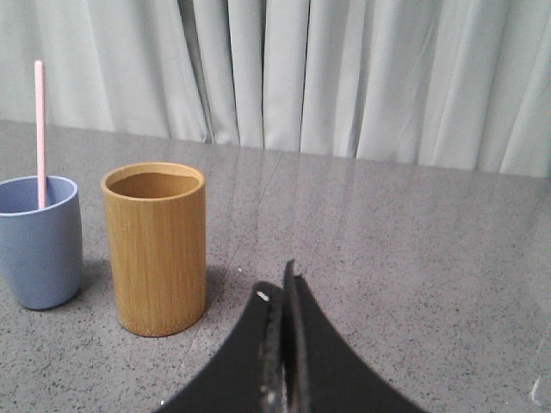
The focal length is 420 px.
Give the depth of the chopstick at 40,134 relative to the camera. Answer in cm. Answer: around 38.8 centimeters
Give the depth of the surface at 335,276 relative to the camera. Answer in cm. Answer: around 45.9 centimeters
Give the depth of the blue cup at 39,242 relative to the camera. Answer in cm. Answer: around 35.5 centimeters
Give the depth of the surface at 411,305 relative to the camera. Answer in cm. Answer: around 42.1 centimeters
Give the depth of the surface at 485,245 relative to the camera. Answer in cm. Answer: around 53.6 centimeters
Give the depth of the surface at 521,181 relative to the camera. Answer in cm. Answer: around 74.5 centimeters
Which is the far one, the surface at 243,121 or the surface at 105,364? Answer: the surface at 243,121
Along the viewing direction, how far away is the surface at 329,385? Answer in cm. Answer: around 6.8 centimeters
